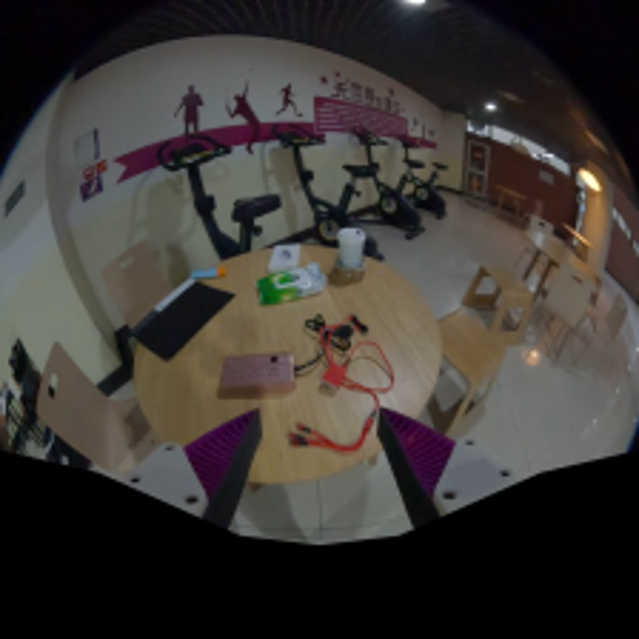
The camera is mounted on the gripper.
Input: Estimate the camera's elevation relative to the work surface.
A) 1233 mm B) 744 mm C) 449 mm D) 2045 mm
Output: C
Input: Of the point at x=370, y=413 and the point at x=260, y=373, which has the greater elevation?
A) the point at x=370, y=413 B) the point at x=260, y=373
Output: B
